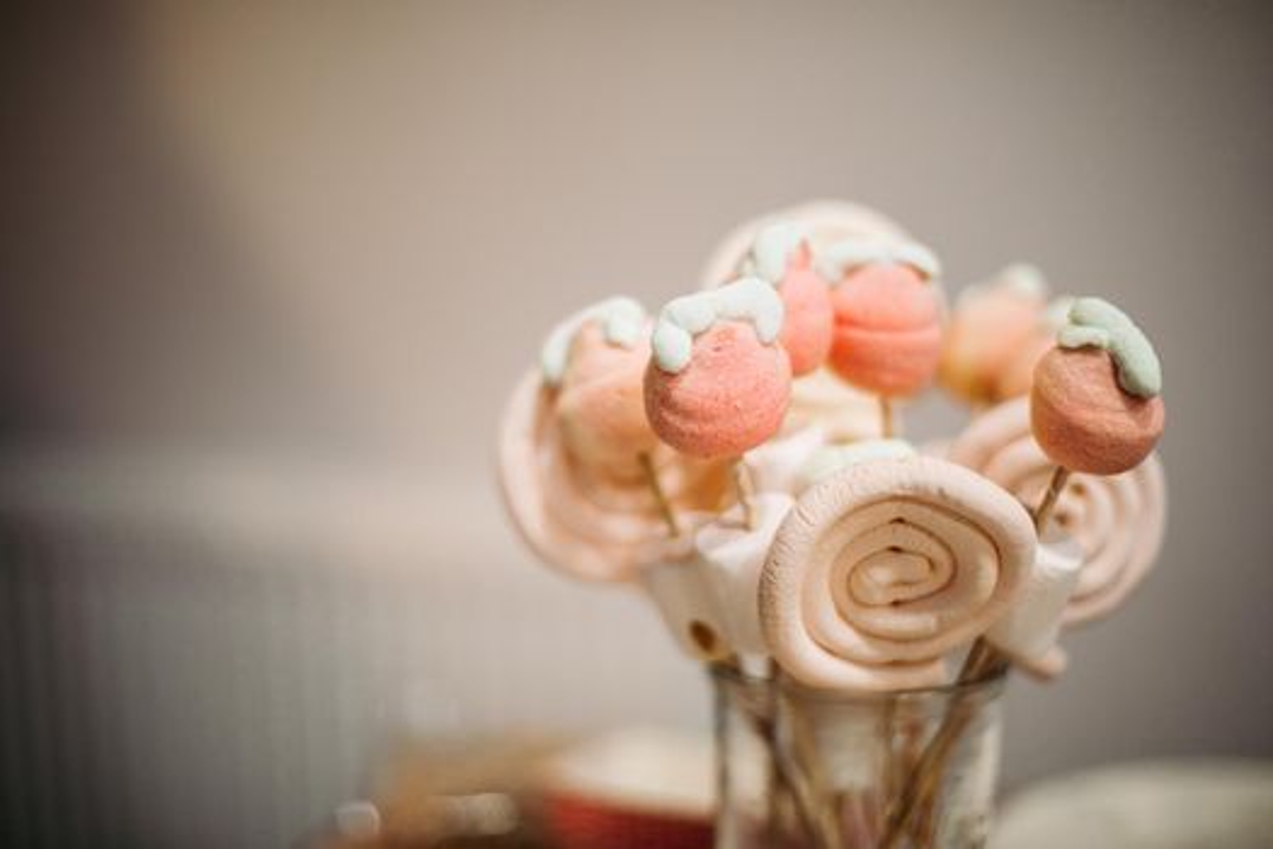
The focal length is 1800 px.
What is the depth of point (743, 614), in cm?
44.6
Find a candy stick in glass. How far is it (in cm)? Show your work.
Position in the image: (718, 372)
Endpoints: (704, 457), (735, 282)
Apparent size = √((735 - 704)² + (457 - 282)²) = 178 px
True size ≈ 4.1 cm
Depth = focal length · true size / apparent size = 1800 · 4.1 / 178 = 41.5 cm
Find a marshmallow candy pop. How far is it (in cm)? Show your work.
Position in the image: (597, 452)
Endpoints: (580, 311), (612, 580)
Apparent size = √((612 - 580)² + (580 - 311)²) = 271 px
True size ≈ 7.4 cm
Depth = focal length · true size / apparent size = 1800 · 7.4 / 271 = 49.2 cm
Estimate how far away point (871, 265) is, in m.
0.462
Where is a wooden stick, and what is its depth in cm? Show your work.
Position in the image: (658, 493)
Endpoints: (641, 452), (677, 534)
Apparent size = √((677 - 641)² + (534 - 452)²) = 90 px
True size ≈ 2.4 cm
Depth = focal length · true size / apparent size = 1800 · 2.4 / 90 = 48.0 cm
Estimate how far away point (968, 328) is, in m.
0.521
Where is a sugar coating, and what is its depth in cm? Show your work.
Position in the image: (714, 311)
Endpoints: (651, 343), (779, 297)
Apparent size = √((779 - 651)² + (343 - 297)²) = 136 px
True size ≈ 3.2 cm
Depth = focal length · true size / apparent size = 1800 · 3.2 / 136 = 42.4 cm
